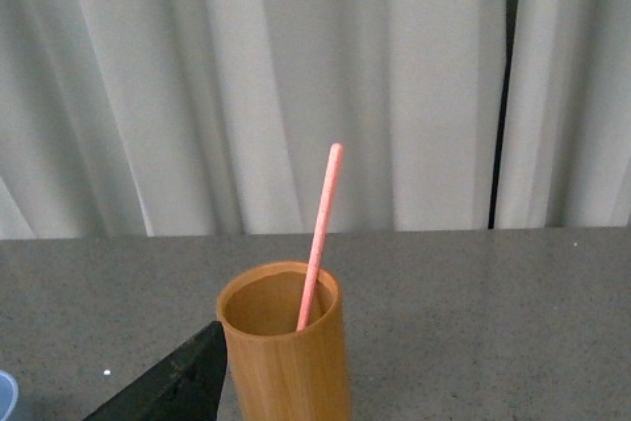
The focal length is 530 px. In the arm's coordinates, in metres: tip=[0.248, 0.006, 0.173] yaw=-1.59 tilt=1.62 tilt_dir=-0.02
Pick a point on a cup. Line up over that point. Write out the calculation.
Cup: at (288, 371)
Spot straight below the gripper: below the image
Offset right in the image ≈ -0.076 m
Offset up in the image ≈ 0.164 m
Image right, in the arm's axes = (cos(yaw), sin(yaw)) = (cos(-1.59), sin(-1.59)) = (-0.019, -1.000)
Image up, in the arm's axes = (-sin(yaw), cos(yaw)) = (1.000, -0.019)
Move = offset right × image right + offset up × image up = -0.076 × (-0.019, -1.000) + 0.164 × (1.000, -0.019) = (0.165, 0.073) m
Goal = tip + move = (0.248, 0.006) + (0.165, 0.073) = (0.413, 0.079) m
Distance to move = √(0.165² + 0.073²) = 0.180 m
Lined up before moving (within 0.02 m)? 0.180 ≥ 0.02, so no
